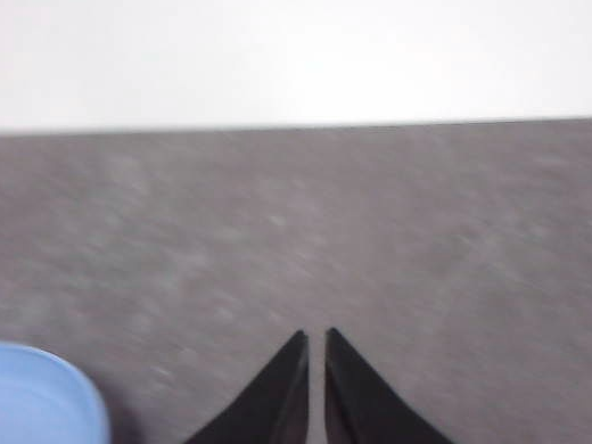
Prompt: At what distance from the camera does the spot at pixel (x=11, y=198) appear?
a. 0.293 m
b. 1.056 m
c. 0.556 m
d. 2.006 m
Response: c

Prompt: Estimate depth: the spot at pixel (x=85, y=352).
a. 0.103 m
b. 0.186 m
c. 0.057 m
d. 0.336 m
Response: d

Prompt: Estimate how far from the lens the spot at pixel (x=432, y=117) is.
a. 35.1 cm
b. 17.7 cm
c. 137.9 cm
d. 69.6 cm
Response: d

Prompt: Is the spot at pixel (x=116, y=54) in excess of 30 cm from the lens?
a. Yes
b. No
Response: a

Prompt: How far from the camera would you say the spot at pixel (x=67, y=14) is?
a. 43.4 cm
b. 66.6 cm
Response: b

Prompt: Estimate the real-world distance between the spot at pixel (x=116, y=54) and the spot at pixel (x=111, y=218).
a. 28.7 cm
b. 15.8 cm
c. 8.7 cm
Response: a

